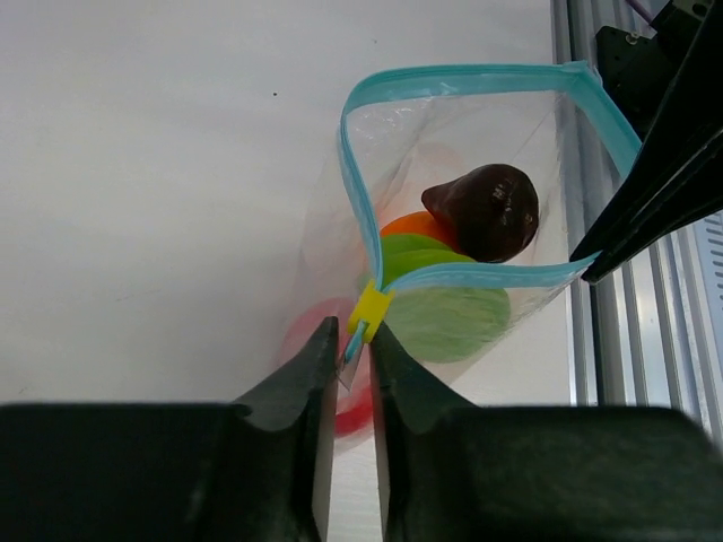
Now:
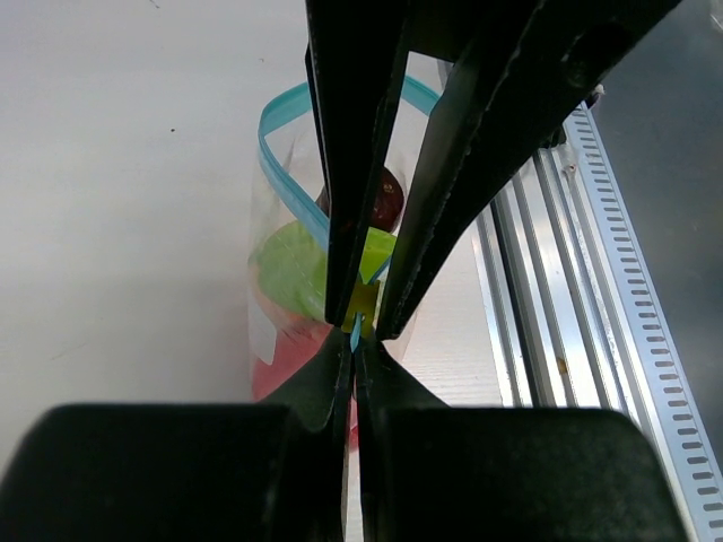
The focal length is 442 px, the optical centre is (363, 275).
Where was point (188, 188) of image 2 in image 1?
[280, 155]
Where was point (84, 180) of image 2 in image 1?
[180, 128]
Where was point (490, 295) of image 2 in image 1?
[576, 330]
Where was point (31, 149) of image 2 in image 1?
[135, 89]
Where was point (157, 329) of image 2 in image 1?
[225, 292]
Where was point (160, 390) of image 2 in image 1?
[217, 356]
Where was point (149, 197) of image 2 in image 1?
[240, 157]
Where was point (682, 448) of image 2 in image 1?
out of view
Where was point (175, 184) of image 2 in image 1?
[268, 149]
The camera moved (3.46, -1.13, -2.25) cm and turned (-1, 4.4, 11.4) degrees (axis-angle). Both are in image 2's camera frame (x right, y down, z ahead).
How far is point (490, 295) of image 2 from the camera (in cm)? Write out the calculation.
In image 1: (576, 330)
Lens distortion: small
Without the rotation = (576, 330) rotated by (1, -4.4, -11.4) degrees = (541, 282)
Parallax in x = 541 - 490 = 51 px
Pixels from centre = 541 - 363 = 178 px
Depth = (focal length × move right - pixels from centre × move ahead) / parallax = (442 × 3.46 - 178 × (-2.25)) / 51 = (1529.32 - (-400.5)) / 51 = 1929.82 / 51 = 37.8 cm
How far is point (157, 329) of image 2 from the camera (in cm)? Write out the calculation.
In image 1: (225, 292)
Lens distortion: small
Without the rotation = (225, 292) rotated by (1, -4.4, -11.4) degrees = (193, 316)
Parallax in x = 193 - 157 = 36 px
Pixels from centre = 193 - 363 = -170 px
Depth = (focal length × move right - pixels from centre × move ahead) / parallax = (442 × 3.46 - (-170) × (-2.25)) / 36 = (1529.32 - 382.5) / 36 = 1146.82 / 36 = 31.9 cm
